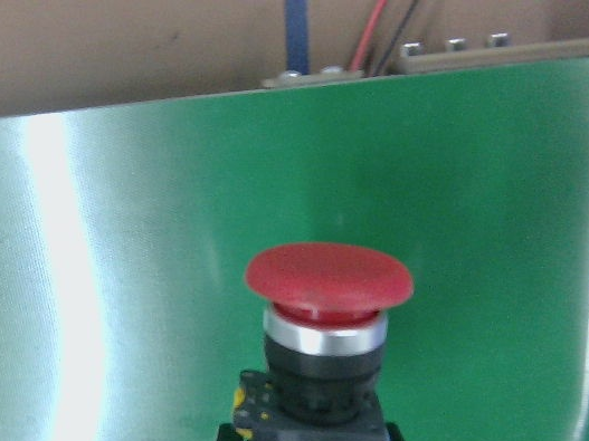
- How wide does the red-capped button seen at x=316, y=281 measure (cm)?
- I'd estimate 4.1 cm.
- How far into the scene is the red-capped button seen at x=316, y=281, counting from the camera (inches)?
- It's 4.9 in away.
